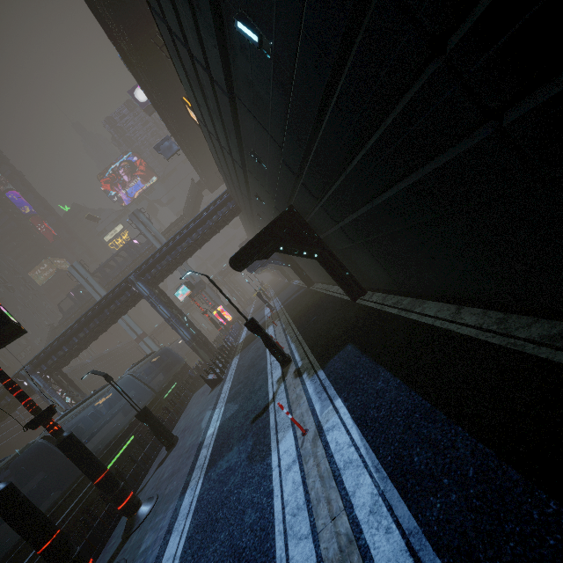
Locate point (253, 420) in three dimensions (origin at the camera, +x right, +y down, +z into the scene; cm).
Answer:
(-95, 477, 970)

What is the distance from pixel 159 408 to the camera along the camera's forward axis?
20.6m

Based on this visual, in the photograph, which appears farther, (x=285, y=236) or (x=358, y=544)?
(x=285, y=236)

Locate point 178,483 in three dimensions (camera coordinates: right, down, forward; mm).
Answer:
(-3663, 7155, 9977)

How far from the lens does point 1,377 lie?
9484 millimetres

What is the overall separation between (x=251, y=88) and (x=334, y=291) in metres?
11.4

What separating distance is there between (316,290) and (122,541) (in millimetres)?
16183

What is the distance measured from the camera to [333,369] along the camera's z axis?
8.41 metres

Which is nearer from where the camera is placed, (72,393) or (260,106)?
(260,106)

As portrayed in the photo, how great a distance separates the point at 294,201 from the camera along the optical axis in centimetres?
1120

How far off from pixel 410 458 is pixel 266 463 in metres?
3.98

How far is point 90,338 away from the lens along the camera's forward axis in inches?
1112

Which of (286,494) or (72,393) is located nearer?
(286,494)

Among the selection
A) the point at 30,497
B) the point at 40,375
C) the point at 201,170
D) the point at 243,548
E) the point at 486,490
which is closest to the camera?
the point at 486,490

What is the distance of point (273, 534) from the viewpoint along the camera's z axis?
4945 mm

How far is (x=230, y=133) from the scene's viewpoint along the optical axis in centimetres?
1157

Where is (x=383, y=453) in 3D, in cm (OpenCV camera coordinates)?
(168, 284, 466)

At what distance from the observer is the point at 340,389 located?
7.24 metres

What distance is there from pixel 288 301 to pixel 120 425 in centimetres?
1587

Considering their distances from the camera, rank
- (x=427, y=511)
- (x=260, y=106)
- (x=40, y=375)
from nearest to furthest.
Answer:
(x=427, y=511), (x=260, y=106), (x=40, y=375)

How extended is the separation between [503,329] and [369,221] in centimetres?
352

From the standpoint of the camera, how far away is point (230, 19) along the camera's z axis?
233 inches

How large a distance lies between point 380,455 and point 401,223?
433 cm
